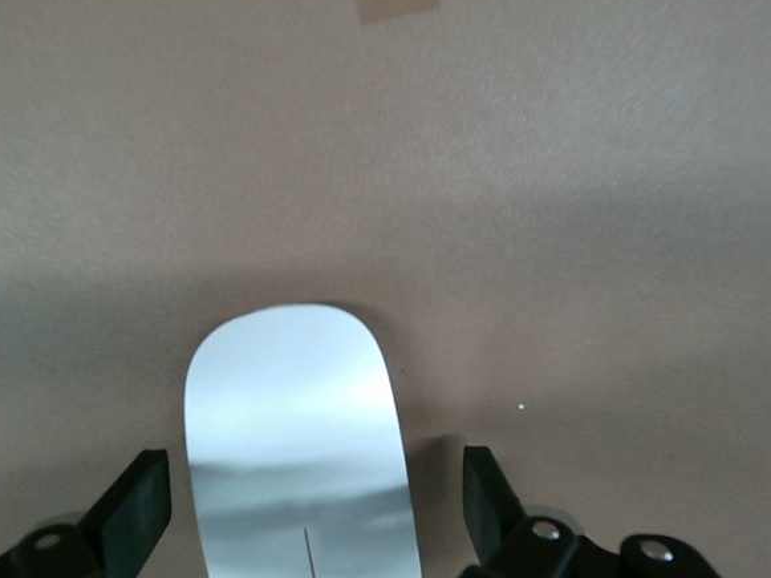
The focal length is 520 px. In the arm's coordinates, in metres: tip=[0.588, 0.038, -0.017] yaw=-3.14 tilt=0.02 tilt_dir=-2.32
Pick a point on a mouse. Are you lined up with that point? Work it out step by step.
Mouse: at (295, 444)
Spot straight below the gripper: (318, 459)
Error right in the picture: about -0.005 m
Error up in the picture: about 0.015 m
Picture right, in the arm's axes = (cos(yaw), sin(yaw)) = (cos(-3.14), sin(-3.14)) = (-1.000, -0.002)
Picture up, in the arm's axes = (-sin(yaw), cos(yaw)) = (0.002, -1.000)
Move = error right * picture right + error up * picture up = -0.005 * (-1.000, -0.002) + 0.015 * (0.002, -1.000) = (0.005, -0.015) m
Goal = tip + move = (0.588, 0.038) + (0.005, -0.015) = (0.593, 0.023) m
Length of the move = sqrt(0.005^2 + (-0.015)^2) = 0.016 m
Lined up (within 0.02 m)? 0.016 < 0.02, so yes
